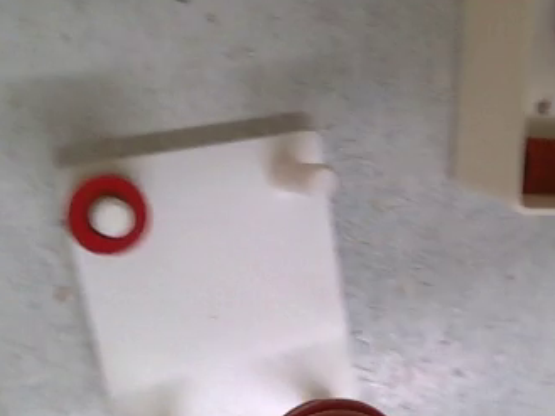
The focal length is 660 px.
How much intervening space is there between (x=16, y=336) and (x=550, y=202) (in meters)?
0.259

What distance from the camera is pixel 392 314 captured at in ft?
1.150

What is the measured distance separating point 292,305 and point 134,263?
7.7 cm

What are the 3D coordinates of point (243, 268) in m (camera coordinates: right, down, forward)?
(-0.016, 0.029, 0.317)

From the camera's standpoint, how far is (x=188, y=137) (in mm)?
320

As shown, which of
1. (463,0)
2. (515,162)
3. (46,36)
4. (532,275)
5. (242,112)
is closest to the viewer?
(515,162)

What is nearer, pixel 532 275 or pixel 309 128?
pixel 309 128

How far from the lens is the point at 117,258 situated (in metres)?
0.305

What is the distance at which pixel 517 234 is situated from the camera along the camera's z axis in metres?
0.365

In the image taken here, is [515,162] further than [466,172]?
No

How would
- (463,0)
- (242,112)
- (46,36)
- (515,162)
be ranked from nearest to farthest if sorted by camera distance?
(515,162), (46,36), (242,112), (463,0)

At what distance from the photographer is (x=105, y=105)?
0.311 m

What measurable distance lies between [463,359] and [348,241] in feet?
0.328

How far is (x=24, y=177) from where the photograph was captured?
305mm

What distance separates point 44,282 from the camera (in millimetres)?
310

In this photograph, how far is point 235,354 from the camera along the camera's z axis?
318 millimetres

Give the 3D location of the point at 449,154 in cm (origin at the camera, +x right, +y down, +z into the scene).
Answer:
(9.3, -2.9, 35.2)

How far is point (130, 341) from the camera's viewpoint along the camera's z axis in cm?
30.8

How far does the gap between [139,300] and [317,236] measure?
8.9cm

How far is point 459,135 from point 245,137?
11.2cm

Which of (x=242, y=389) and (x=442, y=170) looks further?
(x=442, y=170)

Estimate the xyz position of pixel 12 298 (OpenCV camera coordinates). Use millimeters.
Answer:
(-119, 42, 307)
